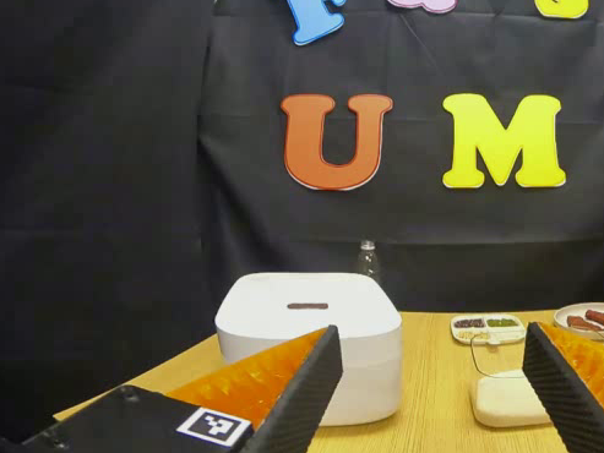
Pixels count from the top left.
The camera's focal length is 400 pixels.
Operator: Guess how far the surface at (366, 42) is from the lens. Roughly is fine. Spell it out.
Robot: One thousand fourteen millimetres.
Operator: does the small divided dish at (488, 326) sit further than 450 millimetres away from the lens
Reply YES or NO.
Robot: YES.
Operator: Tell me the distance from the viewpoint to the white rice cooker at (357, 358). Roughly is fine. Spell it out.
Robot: Four hundred twenty-six millimetres.
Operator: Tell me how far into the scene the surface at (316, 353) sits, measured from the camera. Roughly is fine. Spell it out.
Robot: One hundred forty-one millimetres.
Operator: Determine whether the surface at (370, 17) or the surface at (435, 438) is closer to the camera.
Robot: The surface at (435, 438).
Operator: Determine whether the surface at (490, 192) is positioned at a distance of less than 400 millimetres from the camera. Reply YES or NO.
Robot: NO.
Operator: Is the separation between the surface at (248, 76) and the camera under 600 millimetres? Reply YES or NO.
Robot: NO.
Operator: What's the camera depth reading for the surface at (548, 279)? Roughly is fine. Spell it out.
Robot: Eight hundred ninety-nine millimetres.
